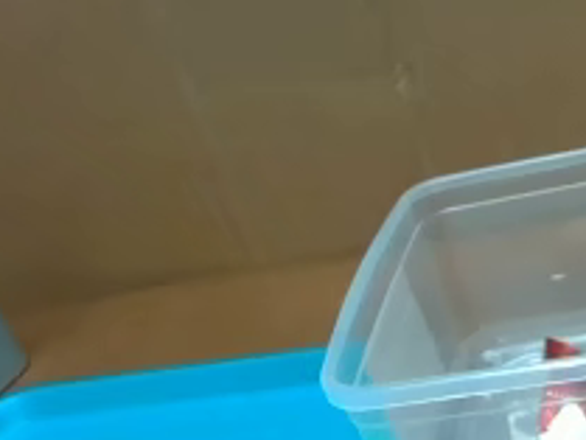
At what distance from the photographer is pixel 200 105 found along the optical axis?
65.9 cm

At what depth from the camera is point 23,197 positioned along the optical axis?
2.431ft

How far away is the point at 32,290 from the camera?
2.557 ft

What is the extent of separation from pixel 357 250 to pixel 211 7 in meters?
0.194

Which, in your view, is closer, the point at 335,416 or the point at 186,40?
the point at 335,416

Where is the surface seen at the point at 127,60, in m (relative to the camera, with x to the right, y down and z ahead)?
(-0.107, -0.107, 0.661)

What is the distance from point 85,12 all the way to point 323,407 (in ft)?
1.066

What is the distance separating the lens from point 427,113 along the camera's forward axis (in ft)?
2.001

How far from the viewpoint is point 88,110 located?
689mm

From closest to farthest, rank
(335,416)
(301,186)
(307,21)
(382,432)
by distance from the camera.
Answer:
1. (382,432)
2. (335,416)
3. (307,21)
4. (301,186)

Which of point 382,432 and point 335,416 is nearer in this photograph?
point 382,432

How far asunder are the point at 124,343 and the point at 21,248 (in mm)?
151

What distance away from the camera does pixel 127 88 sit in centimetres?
67.1

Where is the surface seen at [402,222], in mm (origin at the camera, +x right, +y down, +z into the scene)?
(49, 1, 413)

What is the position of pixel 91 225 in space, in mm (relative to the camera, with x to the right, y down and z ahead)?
(-145, 5, 733)

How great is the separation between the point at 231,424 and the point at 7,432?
0.154m

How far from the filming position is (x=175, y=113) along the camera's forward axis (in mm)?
669

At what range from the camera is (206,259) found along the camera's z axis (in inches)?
28.23

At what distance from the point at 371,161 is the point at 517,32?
5.39 inches

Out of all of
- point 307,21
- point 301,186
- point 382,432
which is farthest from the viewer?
point 301,186

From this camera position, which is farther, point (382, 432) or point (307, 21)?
point (307, 21)

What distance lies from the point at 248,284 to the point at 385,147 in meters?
0.145

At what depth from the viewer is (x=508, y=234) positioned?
0.439 meters
